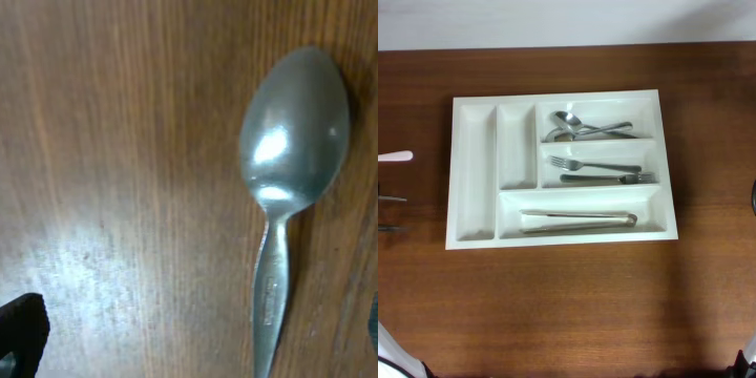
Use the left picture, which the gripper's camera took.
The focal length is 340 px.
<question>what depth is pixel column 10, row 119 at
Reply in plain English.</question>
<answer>It's 120 millimeters away.</answer>
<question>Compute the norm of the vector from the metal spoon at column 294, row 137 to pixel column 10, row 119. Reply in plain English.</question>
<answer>My estimate is 95 millimeters.</answer>
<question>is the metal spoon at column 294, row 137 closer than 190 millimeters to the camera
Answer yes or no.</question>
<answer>yes</answer>
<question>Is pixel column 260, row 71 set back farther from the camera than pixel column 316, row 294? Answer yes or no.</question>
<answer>no</answer>
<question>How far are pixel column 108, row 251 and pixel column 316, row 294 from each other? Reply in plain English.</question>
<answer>I'd say 79 millimeters.</answer>
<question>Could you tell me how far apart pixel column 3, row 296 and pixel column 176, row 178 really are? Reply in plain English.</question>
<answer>Approximately 104 millimeters.</answer>
